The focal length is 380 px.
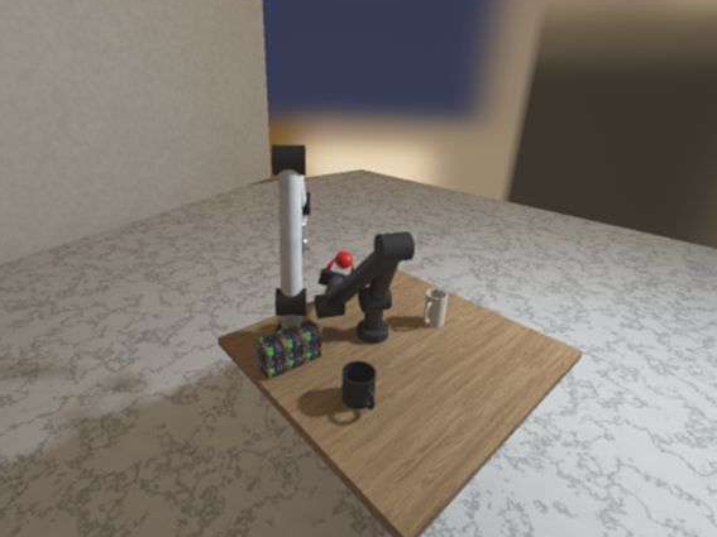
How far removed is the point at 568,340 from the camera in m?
2.311

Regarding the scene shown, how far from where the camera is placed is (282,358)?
3.250 feet

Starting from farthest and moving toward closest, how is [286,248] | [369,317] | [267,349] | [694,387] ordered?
[694,387] > [369,317] > [286,248] > [267,349]

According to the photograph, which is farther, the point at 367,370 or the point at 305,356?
the point at 305,356

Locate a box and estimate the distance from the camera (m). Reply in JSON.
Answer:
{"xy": [288, 349], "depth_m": 0.994}

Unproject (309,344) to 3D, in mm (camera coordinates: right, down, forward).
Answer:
(-136, 209, 1035)

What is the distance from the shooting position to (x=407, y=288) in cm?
148.5

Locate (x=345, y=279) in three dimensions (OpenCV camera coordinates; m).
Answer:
(-0.037, 0.034, 1.072)

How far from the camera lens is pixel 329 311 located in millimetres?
1142

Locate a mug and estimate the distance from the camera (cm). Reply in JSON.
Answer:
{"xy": [358, 392], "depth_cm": 89.2}

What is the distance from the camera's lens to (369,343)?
1147 mm

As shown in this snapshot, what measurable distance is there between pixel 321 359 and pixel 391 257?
0.369 metres

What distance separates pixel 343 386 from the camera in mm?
913

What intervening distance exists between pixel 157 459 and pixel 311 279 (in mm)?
1619

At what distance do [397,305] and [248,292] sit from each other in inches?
62.27

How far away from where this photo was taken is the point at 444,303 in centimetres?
121.5

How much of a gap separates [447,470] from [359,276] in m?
0.488

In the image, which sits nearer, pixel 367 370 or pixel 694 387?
pixel 367 370

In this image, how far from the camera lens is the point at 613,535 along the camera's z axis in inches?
51.57
